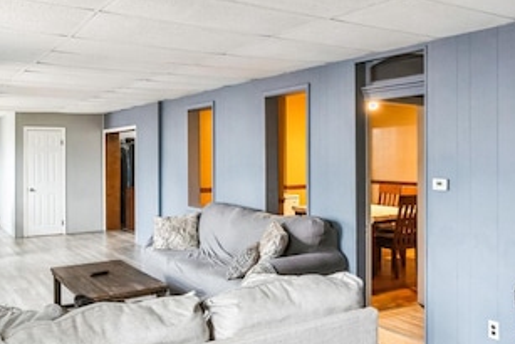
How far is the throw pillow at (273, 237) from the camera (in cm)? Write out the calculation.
Endpoints: (273, 219), (273, 259)
Actual size ≈ 34.7 cm
Size in the image = 259 − 219 = 40 px
Focal length ≈ 540 px
Distance = focal length × actual size ÷ size in the image = 540 × 34.7 ÷ 40 = 468.4 cm
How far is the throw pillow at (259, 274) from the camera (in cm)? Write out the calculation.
Endpoints: (241, 279), (277, 274)
Actual size ≈ 29.3 cm
Size in the image = √((277 − 241)² + (279 − 274)²) = 36 px
Distance = focal length × actual size ÷ size in the image = 540 × 29.3 ÷ 36 = 439.5 cm
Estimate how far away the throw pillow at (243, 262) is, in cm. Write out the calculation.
Endpoints: (258, 245), (227, 279)
Actual size ≈ 40.0 cm
Size in the image = √((258 − 227)² + (279 − 245)²) = 46 px
Distance = focal length × actual size ÷ size in the image = 540 × 40.0 ÷ 46 = 469.6 cm
